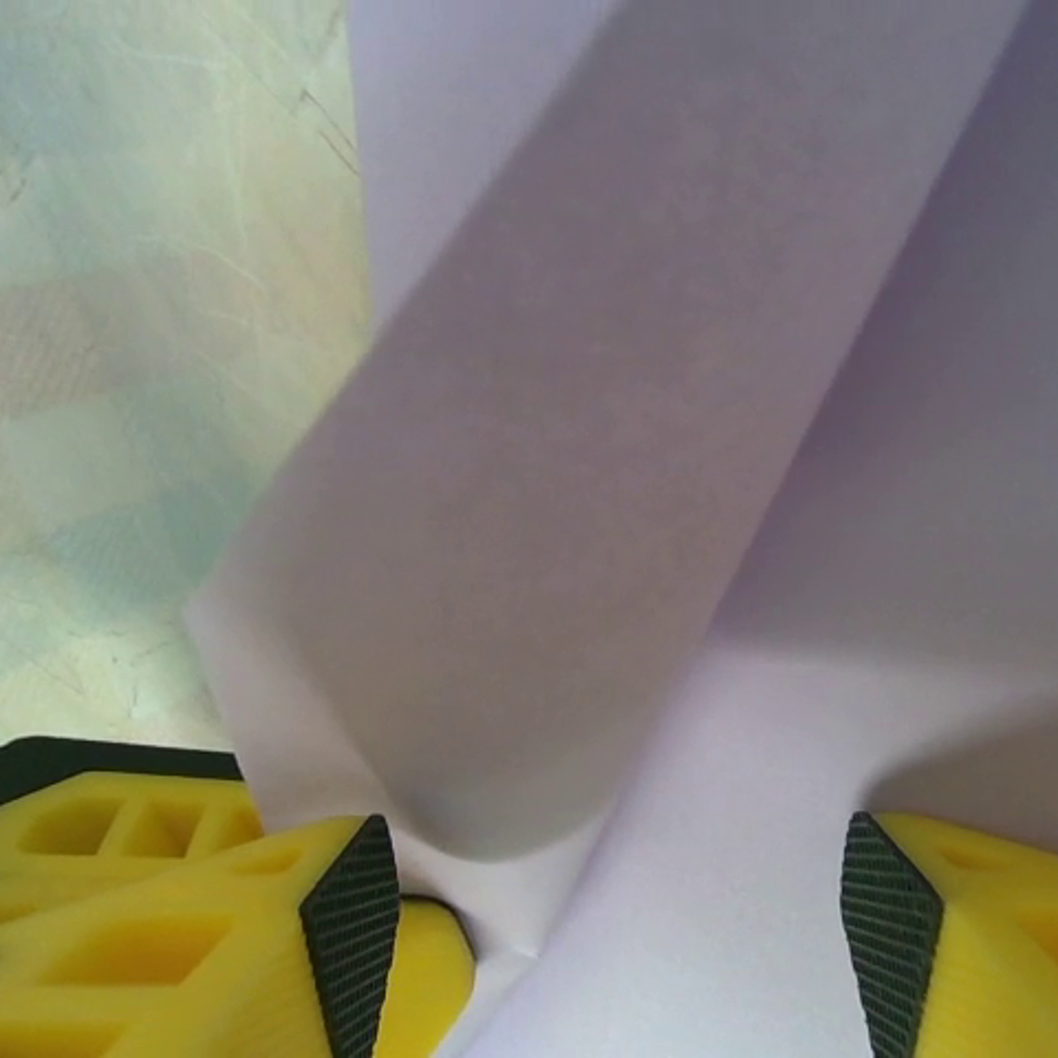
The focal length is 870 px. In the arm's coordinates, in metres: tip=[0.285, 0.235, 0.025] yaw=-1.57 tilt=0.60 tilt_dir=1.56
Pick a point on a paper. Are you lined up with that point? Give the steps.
Paper: pixel (792, 444)
Going straight down, the gripper lands at: (692, 774)
Offset right in the image: about 0.009 m
Offset up in the image: about 0.045 m
Image right, in the arm's axes = (cos(yaw), sin(yaw)) = (cos(-1.57), sin(-1.57)) = (0.001, -1.000)
Image up, in the arm's axes = (-sin(yaw), cos(yaw)) = (1.000, 0.001)
Move = offset right * image right + offset up * image up = 0.009 * (0.001, -1.000) + 0.045 * (1.000, 0.001) = (0.045, -0.009) m
Goal = tip + move = (0.285, 0.235) + (0.045, -0.009) = (0.330, 0.226) m
Distance to move = sqrt(0.045^2 + (-0.009)^2) = 0.046 m
Lined up (within 0.02 m)? 0.046 >= 0.02, so no
